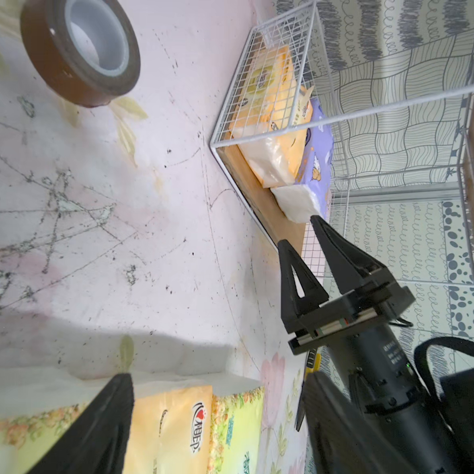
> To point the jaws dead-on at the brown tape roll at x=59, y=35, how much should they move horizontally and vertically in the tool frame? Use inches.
3.0 in to the left, then 4.3 in up
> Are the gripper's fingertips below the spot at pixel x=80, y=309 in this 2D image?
yes
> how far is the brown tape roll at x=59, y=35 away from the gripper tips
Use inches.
6.5 in
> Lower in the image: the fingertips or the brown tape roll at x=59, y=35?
the fingertips
